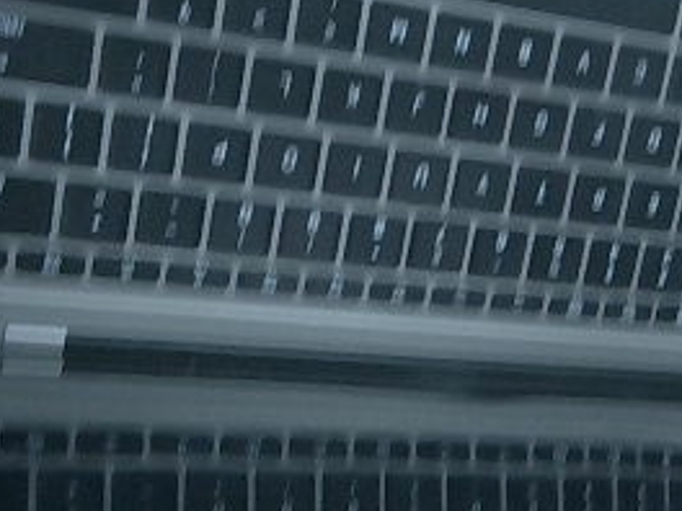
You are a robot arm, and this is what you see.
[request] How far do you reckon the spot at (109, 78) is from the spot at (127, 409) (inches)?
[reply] 3.2 in
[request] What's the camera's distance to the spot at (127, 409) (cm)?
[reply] 28.7 cm
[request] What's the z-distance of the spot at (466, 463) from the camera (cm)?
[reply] 29.1 cm
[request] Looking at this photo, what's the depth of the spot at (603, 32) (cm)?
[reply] 33.4 cm
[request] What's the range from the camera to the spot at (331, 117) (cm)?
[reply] 31.5 cm
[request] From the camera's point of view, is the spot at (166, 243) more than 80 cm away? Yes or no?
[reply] no
